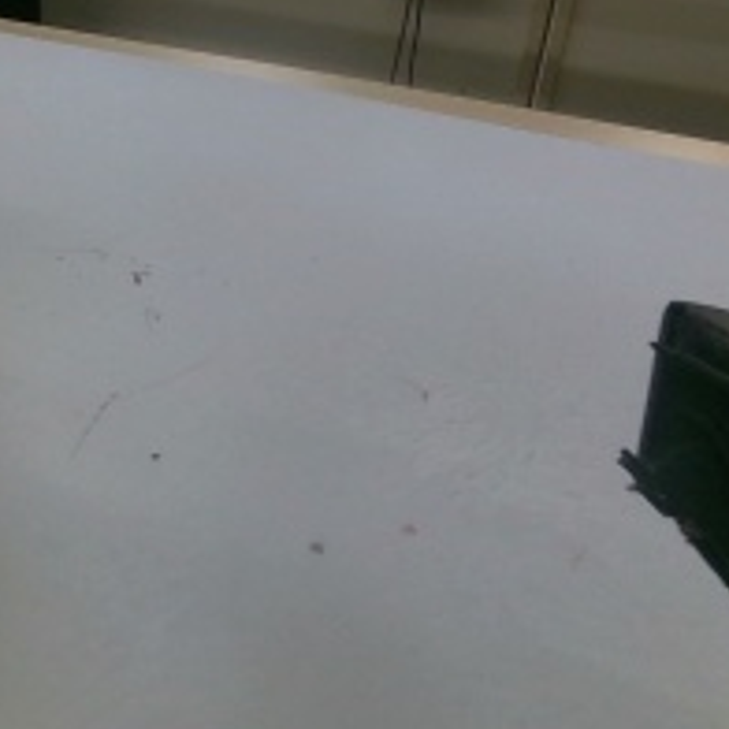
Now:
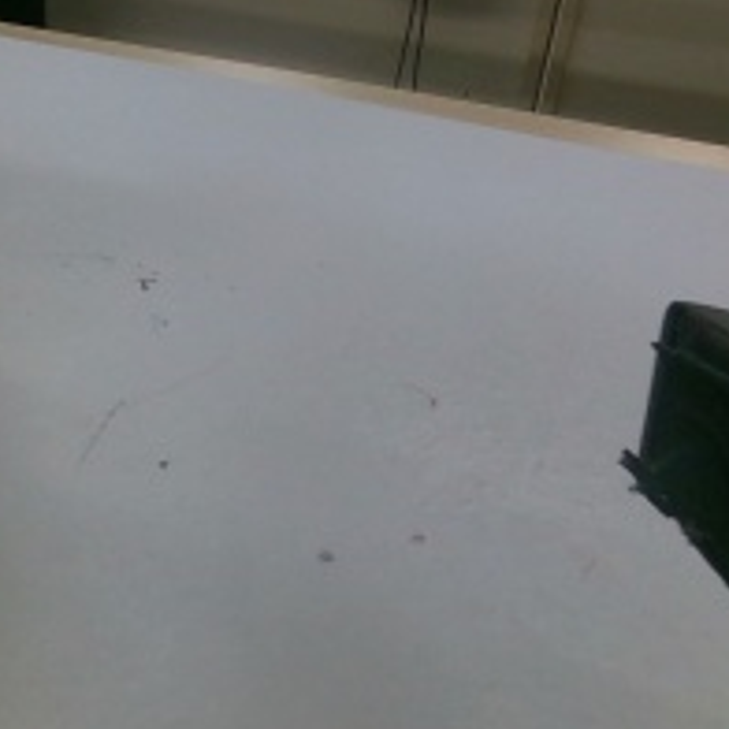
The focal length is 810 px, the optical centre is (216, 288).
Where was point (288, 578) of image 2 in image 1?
[279, 569]
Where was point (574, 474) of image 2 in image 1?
[565, 466]
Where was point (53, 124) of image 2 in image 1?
[48, 119]
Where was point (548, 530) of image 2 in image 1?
[539, 521]
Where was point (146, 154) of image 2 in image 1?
[141, 149]
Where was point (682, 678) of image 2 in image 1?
[670, 668]
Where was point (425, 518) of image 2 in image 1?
[417, 510]
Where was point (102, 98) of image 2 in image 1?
[96, 94]
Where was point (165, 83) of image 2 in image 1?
[160, 79]
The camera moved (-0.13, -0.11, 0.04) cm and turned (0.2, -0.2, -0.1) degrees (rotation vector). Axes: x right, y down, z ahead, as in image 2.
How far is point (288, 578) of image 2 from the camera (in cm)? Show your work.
Same point in image 1: (279, 569)
Lens distortion: small
With the camera's turn undone = (279, 569) rotated by (-0.2, 0.2, 0.1) degrees = (281, 572)
Shift in x = 281 − 288 = -7 px, too small to triangulate
Depth by eye ≈ 17.5 cm
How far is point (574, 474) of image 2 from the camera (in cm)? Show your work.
Same point in image 1: (565, 466)
Lens distortion: small
With the camera's turn undone = (565, 466) rotated by (-0.2, 0.2, 0.1) degrees = (568, 470)
Shift in x = 568 − 574 = -6 px, too small to triangulate
Depth by eye ≈ 20.5 cm
